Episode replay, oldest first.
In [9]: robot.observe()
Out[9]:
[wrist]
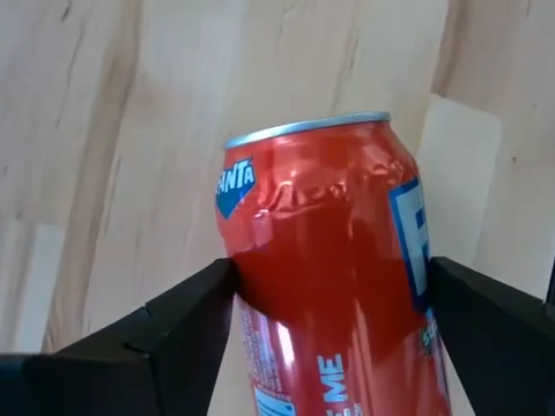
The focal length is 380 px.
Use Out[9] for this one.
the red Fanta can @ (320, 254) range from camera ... 8.6 centimetres
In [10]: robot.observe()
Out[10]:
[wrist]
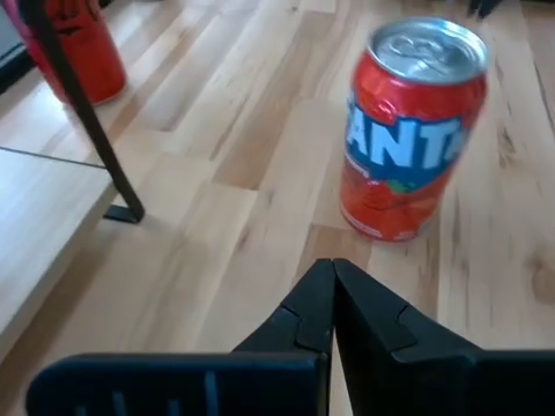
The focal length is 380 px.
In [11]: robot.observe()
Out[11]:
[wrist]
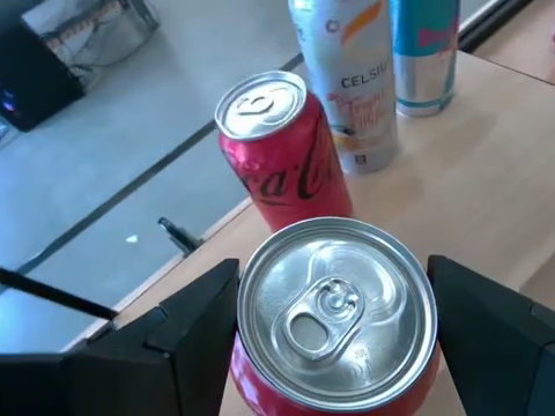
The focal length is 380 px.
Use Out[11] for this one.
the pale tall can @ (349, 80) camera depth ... 23.3 centimetres
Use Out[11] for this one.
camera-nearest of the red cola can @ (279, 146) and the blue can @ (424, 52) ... the red cola can
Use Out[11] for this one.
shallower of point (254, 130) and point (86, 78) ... point (254, 130)
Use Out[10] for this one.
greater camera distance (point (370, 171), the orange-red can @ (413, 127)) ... point (370, 171)
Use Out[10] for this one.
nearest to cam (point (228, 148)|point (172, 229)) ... point (172, 229)
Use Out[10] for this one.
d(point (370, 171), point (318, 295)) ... 13.7 centimetres
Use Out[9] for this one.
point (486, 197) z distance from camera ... 14.3 centimetres
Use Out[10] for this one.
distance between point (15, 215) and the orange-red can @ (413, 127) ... 22.2 centimetres
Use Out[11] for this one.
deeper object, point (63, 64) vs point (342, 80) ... point (63, 64)
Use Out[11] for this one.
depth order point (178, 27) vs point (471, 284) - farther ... point (178, 27)
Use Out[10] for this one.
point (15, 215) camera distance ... 22.1 centimetres
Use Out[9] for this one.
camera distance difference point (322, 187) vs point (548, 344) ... 2.7 centimetres
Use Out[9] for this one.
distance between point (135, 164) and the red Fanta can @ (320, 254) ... 6.8 centimetres
